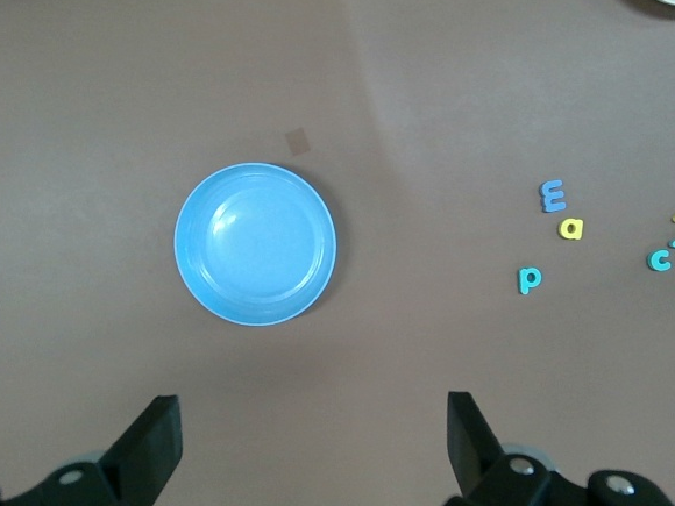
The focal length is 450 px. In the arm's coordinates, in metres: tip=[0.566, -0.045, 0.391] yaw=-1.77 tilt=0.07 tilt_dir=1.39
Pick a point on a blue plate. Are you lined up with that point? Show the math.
Blue plate: at (254, 227)
Spot straight below the gripper: (360, 253)
Error right in the image: about -0.130 m
Error up in the image: about 0.034 m
Image right, in the arm's axes = (cos(yaw), sin(yaw)) = (cos(-1.77), sin(-1.77)) = (-0.198, -0.980)
Image up, in the arm's axes = (-sin(yaw), cos(yaw)) = (0.980, -0.198)
Move = error right * image right + error up * image up = -0.130 * (-0.198, -0.980) + 0.034 * (0.980, -0.198) = (0.059, 0.121) m
Target = tip + move = (0.566, -0.045) + (0.059, 0.121) = (0.625, 0.076) m
Length of the move = sqrt(0.059^2 + 0.121^2) = 0.135 m
Lined up (within 0.02 m)? 0.135 >= 0.02, so no
